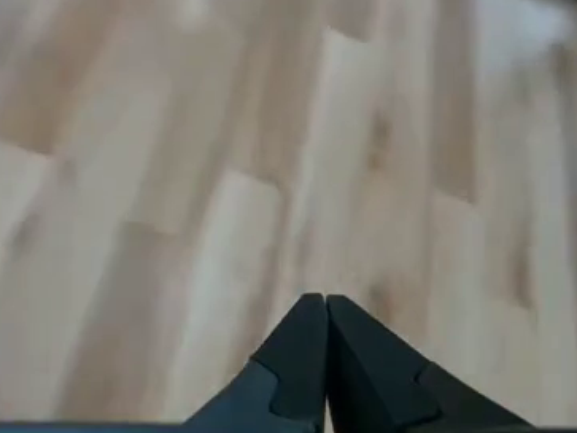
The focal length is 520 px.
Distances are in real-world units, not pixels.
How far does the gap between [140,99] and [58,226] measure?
0.091 meters

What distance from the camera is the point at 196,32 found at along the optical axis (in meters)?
0.328

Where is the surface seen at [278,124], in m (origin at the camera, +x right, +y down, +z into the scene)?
(-0.006, -0.057, 0.323)

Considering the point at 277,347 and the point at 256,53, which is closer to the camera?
the point at 277,347

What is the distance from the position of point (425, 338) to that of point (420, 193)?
100mm

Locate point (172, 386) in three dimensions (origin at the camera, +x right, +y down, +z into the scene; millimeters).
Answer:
(-51, 75, 224)

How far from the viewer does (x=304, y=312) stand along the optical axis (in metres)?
0.095

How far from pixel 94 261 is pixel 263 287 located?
0.266 feet

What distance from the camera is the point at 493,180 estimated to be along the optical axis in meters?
0.372

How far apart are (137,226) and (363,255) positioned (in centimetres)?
12.3

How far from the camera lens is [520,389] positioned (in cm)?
29.2

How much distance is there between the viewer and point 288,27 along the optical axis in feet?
1.178

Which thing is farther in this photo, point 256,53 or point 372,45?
point 372,45

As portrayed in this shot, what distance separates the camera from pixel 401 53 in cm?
39.1

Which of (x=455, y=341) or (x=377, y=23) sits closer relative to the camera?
(x=455, y=341)

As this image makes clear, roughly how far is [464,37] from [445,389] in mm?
418

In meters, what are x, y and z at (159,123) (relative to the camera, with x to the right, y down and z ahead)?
(-0.071, -0.051, 0.284)

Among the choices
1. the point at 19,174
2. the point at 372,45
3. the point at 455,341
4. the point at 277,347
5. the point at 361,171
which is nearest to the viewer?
the point at 277,347

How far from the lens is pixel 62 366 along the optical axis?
0.211 metres

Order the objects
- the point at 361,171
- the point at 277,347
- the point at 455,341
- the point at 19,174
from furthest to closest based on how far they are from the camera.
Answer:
the point at 361,171 > the point at 455,341 > the point at 19,174 > the point at 277,347

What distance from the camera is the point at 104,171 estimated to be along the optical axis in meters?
0.252

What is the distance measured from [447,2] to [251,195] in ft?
0.884

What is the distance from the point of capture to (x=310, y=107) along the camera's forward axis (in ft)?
1.107
